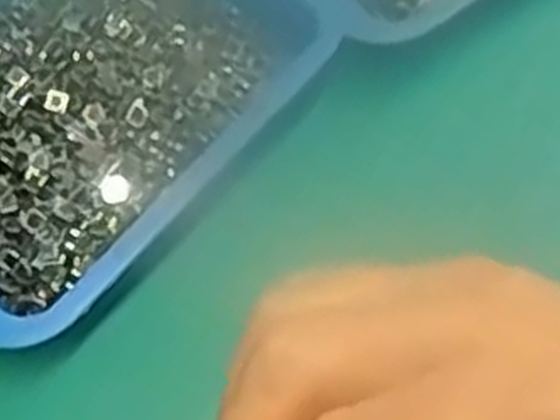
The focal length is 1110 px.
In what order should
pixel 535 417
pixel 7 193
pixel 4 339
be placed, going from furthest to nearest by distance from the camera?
pixel 7 193 → pixel 4 339 → pixel 535 417

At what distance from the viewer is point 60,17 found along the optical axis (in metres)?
0.363

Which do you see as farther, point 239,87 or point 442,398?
point 239,87

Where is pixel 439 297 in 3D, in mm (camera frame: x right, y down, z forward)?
(30, 17, 216)

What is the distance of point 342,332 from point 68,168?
161mm

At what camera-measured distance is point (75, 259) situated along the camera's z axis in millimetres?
333

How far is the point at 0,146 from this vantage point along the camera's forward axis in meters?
0.341

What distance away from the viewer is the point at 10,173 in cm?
33.9

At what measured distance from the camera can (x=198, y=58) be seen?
360 mm

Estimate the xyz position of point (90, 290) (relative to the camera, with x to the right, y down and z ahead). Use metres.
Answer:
(-0.053, 0.023, 0.309)

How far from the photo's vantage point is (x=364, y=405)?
195 millimetres

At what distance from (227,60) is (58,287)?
93 mm

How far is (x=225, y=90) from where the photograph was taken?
357 mm

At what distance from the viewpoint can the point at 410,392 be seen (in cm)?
19.6

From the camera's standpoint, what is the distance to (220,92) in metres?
0.356

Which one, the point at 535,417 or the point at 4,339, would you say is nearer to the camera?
the point at 535,417

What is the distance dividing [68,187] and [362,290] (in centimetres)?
15.0

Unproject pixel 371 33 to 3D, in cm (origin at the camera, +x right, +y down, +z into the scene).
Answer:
(2.9, -5.7, 36.0)

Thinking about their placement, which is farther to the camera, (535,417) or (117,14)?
(117,14)

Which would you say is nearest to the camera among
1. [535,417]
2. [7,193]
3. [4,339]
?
[535,417]

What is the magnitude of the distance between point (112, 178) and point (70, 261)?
1.14 inches

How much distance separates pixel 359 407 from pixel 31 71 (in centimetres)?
19.9

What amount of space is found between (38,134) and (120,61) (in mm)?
37
